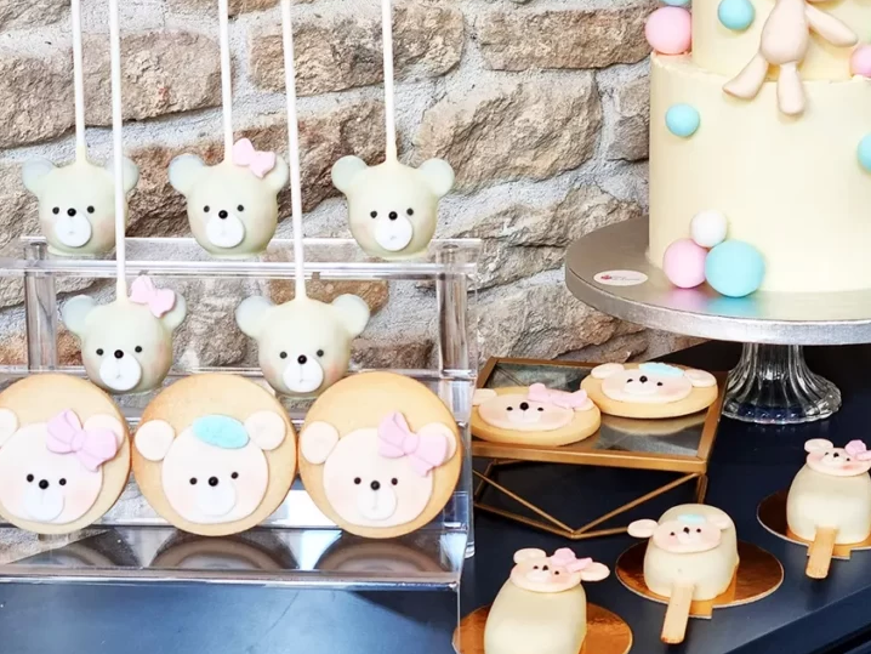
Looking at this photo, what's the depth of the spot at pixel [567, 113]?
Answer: about 1.52 m
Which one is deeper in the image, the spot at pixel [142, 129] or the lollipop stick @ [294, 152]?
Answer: the spot at pixel [142, 129]
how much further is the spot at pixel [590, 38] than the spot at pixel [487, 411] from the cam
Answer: about 0.26 m
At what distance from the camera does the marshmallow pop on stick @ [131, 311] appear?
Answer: about 1.11 m
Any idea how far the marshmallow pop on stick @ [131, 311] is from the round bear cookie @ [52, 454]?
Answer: about 0.07 m
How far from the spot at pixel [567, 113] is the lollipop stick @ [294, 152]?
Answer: about 0.46 m
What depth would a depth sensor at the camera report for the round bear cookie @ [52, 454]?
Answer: about 1.08 m
